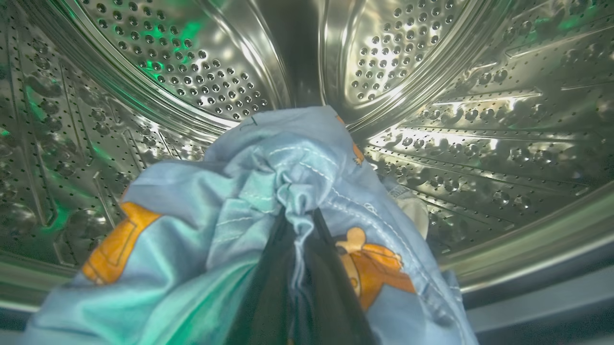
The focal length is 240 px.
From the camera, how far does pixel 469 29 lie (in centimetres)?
26.7

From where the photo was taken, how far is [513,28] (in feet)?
0.783

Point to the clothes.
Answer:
(288, 191)

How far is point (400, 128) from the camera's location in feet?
1.090

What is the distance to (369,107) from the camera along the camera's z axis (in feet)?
1.143

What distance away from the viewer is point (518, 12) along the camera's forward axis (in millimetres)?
232

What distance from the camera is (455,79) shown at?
29.1 cm

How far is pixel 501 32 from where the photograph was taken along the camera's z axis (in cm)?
24.7

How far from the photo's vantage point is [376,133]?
36.3 centimetres
